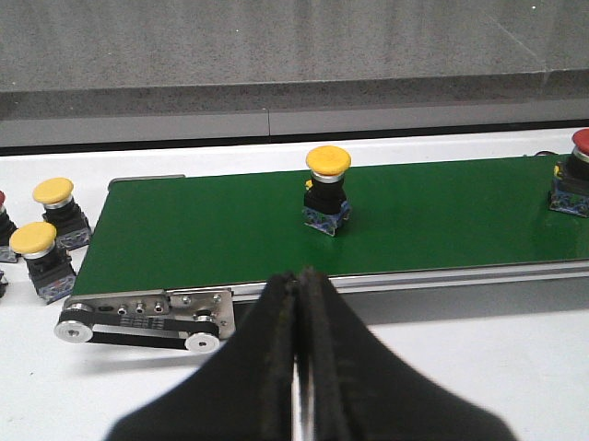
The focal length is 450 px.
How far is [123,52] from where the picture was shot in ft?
2.15

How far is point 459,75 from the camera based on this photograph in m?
0.59

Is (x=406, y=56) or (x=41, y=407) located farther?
(x=406, y=56)

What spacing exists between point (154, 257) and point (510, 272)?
304 mm

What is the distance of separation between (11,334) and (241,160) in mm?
328

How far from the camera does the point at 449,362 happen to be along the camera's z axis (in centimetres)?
39.6

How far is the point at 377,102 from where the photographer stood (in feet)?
2.00

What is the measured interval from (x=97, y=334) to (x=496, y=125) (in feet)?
1.92

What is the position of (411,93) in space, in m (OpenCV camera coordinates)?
(0.157, -0.171, 0.602)

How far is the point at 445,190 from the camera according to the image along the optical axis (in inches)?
17.94

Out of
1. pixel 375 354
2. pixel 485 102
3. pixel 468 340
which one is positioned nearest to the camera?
pixel 375 354

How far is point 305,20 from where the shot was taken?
2.467 ft

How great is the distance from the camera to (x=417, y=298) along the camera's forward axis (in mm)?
446

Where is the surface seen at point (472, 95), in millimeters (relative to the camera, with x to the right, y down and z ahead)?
(241, -170, 609)

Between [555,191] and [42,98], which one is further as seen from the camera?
[42,98]

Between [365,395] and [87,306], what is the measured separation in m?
0.34

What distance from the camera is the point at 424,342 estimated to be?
41.1 centimetres

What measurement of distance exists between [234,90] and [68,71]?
0.757ft

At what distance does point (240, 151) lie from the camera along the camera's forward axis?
634 mm

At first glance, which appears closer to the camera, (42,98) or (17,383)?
(17,383)

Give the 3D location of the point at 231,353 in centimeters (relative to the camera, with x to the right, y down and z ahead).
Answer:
(-1.1, 2.3, 7.9)

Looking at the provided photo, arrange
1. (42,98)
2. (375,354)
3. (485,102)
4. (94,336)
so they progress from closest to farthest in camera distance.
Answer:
(375,354)
(94,336)
(42,98)
(485,102)

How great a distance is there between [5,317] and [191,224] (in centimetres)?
19.6
